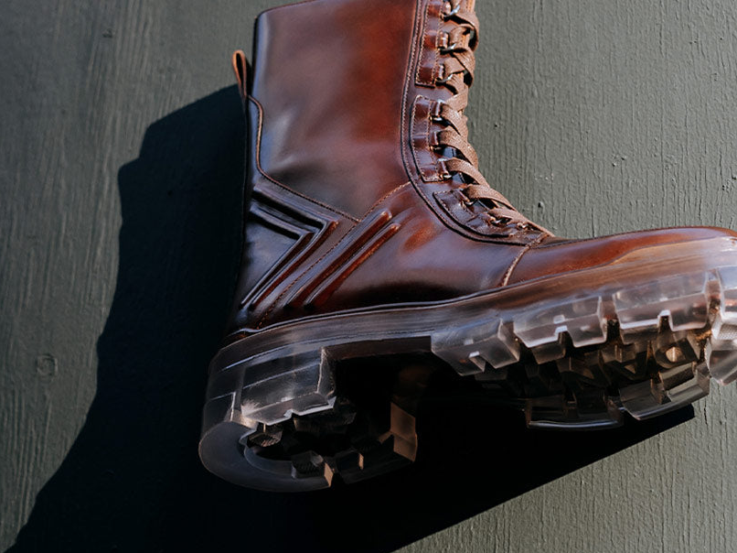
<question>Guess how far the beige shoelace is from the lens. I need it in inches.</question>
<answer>35.4</answer>
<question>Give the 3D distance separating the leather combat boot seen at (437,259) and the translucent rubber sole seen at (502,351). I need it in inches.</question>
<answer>2.5</answer>
